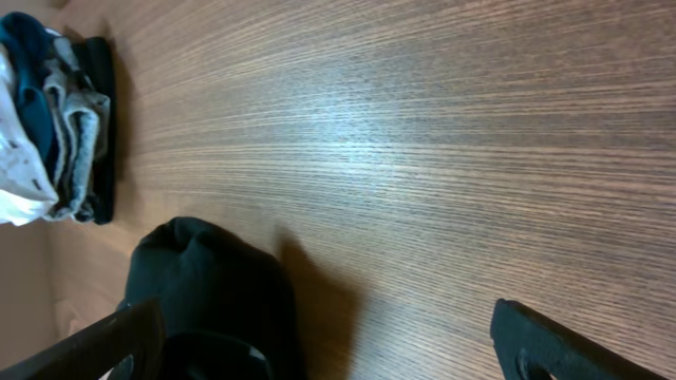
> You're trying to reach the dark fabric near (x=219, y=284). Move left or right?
left
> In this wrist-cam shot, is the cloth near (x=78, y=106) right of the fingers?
no
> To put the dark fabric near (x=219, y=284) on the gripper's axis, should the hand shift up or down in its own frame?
down
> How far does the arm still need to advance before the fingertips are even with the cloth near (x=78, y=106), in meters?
0.325m
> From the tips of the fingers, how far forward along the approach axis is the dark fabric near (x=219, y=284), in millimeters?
104mm
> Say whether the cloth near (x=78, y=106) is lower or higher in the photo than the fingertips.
higher
